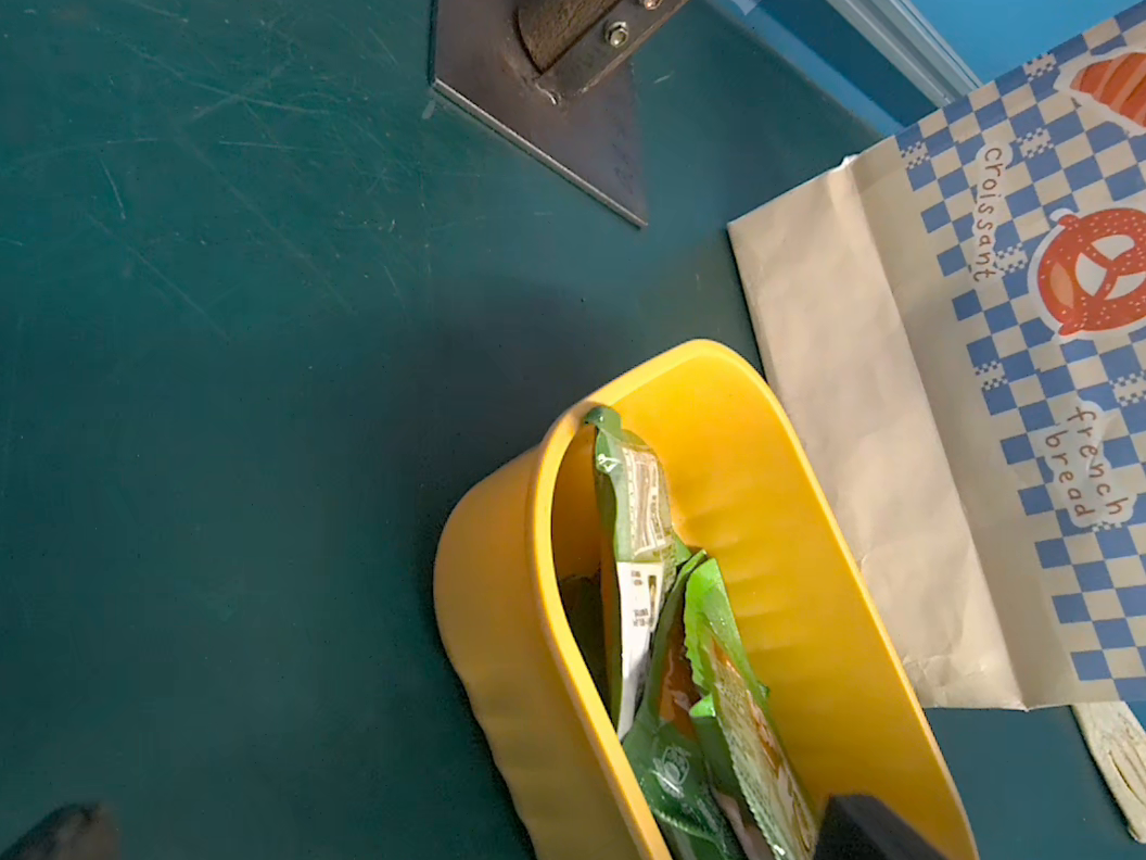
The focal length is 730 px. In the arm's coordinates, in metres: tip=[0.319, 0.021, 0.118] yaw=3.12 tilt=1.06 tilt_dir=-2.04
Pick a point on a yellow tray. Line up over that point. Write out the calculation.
Yellow tray: pixel (692, 402)
Where the gripper would land: (194, 776)
Error right in the image ≈ 0.152 m
Error up in the image ≈ 0.114 m
Image right, in the arm's axes = (cos(yaw), sin(yaw)) = (cos(3.12), sin(3.12)) = (-1.000, 0.022)
Image up, in the arm's axes = (-sin(yaw), cos(yaw)) = (-0.022, -1.000)
Move = error right × image right + error up × image up = 0.152 × (-1.000, 0.022) + 0.114 × (-0.022, -1.000) = (-0.155, -0.111) m
Target = tip + move = (0.319, 0.021) + (-0.155, -0.111) = (0.164, -0.090) m
Distance to move = √((-0.155)² + (-0.111)²) = 0.191 m
Lined up to begin with (within 0.02 m)? 0.191 ≥ 0.02, so no
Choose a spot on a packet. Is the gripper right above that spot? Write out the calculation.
Packet: pixel (764, 805)
Where the gripper would land: (194, 776)
Error right in the image ≈ 0.130 m
Error up in the image ≈ -0.007 m
Image right, in the arm's axes = (cos(yaw), sin(yaw)) = (cos(3.12), sin(3.12)) = (-1.000, 0.022)
Image up, in the arm's axes = (-sin(yaw), cos(yaw)) = (-0.022, -1.000)
Move = error right × image right + error up × image up = 0.130 × (-1.000, 0.022) + (-0.007) × (-0.022, -1.000) = (-0.130, 0.010) m
Target = tip + move = (0.319, 0.021) + (-0.130, 0.010) = (0.189, 0.031) m
Distance to move = √((-0.130)² + 0.010²) = 0.130 m
Lined up (within 0.02 m)? 0.130 ≥ 0.02, so no
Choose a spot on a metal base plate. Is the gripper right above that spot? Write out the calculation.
Metal base plate: pixel (576, 135)
Where the gripper would land: (194, 776)
Error right in the image ≈ 0.138 m
Error up in the image ≈ 0.252 m
Image right, in the arm's axes = (cos(yaw), sin(yaw)) = (cos(3.12), sin(3.12)) = (-1.000, 0.022)
Image up, in the arm's axes = (-sin(yaw), cos(yaw)) = (-0.022, -1.000)
Move = error right × image right + error up × image up = 0.138 × (-1.000, 0.022) + 0.252 × (-0.022, -1.000) = (-0.144, -0.249) m
Target = tip + move = (0.319, 0.021) + (-0.144, -0.249) = (0.175, -0.228) m
Distance to move = √((-0.144)² + (-0.249)²) = 0.288 m
Lined up (within 0.02 m)? 0.288 ≥ 0.02, so no
